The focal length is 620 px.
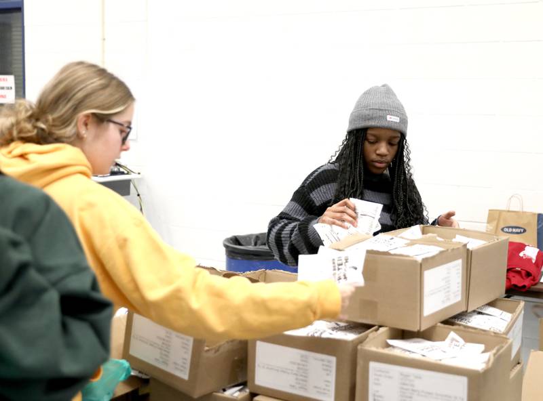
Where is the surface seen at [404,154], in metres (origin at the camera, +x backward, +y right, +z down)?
(-2.33, 0.50, -0.17)

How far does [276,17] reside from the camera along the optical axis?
383 cm

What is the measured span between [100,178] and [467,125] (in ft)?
7.36

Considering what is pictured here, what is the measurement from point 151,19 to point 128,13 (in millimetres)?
200

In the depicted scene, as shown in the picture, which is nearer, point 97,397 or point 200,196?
point 97,397

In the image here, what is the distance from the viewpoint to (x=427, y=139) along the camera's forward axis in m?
3.54

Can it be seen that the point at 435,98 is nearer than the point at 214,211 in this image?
Yes

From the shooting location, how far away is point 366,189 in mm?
2240

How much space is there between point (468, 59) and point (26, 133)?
2.75 metres

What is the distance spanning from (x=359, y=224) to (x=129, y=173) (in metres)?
2.66

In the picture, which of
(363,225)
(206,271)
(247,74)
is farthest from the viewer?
(247,74)

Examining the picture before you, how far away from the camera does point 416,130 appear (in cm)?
355

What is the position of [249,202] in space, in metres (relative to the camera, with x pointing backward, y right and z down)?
(-4.01, -0.14, 0.01)

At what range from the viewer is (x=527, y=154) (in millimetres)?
3322

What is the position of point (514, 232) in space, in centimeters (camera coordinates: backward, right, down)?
(-328, 129, 17)

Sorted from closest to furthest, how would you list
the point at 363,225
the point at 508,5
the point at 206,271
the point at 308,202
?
1. the point at 206,271
2. the point at 363,225
3. the point at 308,202
4. the point at 508,5

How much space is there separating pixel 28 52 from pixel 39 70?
0.54 feet

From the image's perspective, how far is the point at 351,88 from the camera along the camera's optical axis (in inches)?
145

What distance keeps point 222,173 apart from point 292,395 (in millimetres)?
2753

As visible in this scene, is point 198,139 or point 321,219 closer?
point 321,219

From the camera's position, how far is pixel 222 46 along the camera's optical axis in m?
4.00

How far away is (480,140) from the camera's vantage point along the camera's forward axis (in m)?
3.42

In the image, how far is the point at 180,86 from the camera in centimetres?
414
